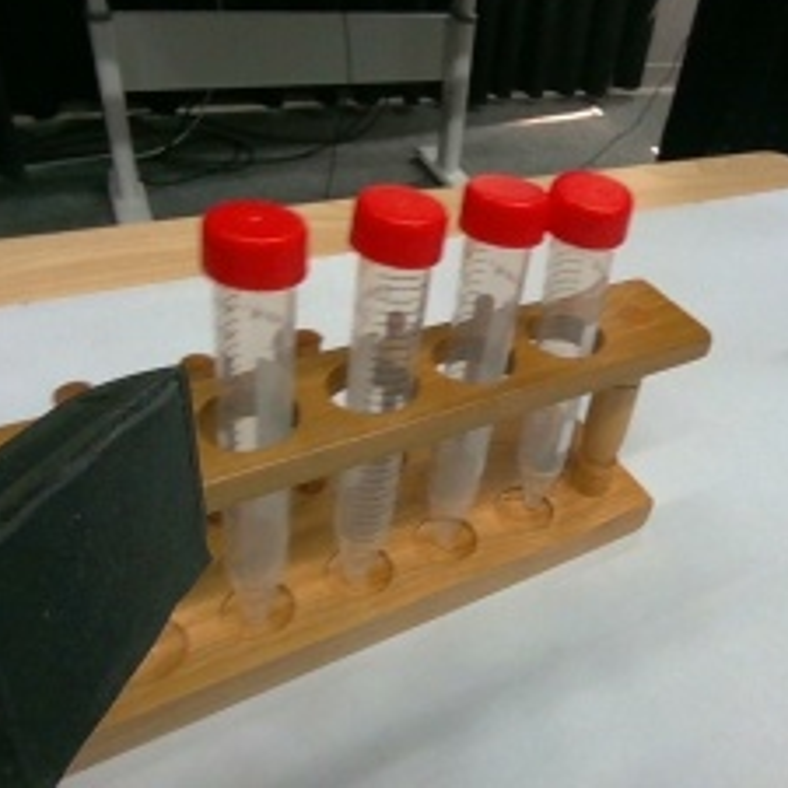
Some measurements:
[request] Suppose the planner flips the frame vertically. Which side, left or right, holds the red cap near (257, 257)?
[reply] left
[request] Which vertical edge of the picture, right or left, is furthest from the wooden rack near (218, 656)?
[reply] right
